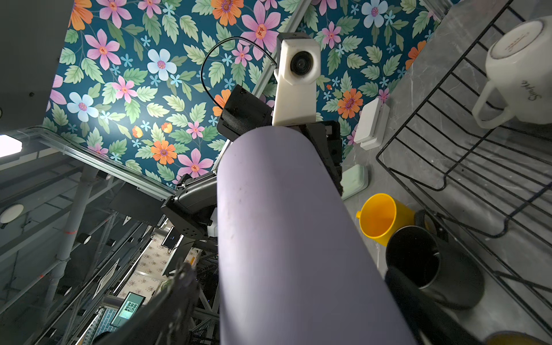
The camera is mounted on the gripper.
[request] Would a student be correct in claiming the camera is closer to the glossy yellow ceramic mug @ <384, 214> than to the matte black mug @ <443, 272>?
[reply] No.
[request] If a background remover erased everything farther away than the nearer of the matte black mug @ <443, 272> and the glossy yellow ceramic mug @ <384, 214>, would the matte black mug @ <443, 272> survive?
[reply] Yes.
